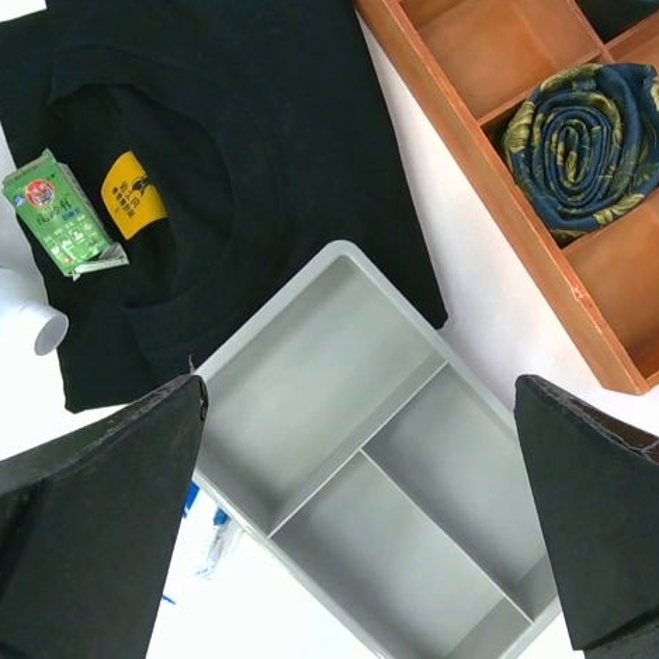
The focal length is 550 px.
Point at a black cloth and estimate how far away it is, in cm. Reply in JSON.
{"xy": [239, 90], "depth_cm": 32.0}
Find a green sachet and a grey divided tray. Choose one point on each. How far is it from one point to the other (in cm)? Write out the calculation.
Green sachet: pixel (42, 188), depth ≈ 30.6 cm
Grey divided tray: pixel (388, 531), depth ≈ 33.1 cm
Gap in the image plane ≈ 28.1 cm
Depth gap = 33.1 - 30.6 = 2.5 cm
Straight-line distance = √(gap in the image plane² + depth gap²) = √(28.1² + 2.5²) = 28.2 cm
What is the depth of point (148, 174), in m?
0.308
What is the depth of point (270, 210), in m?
0.310
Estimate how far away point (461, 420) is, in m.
0.333
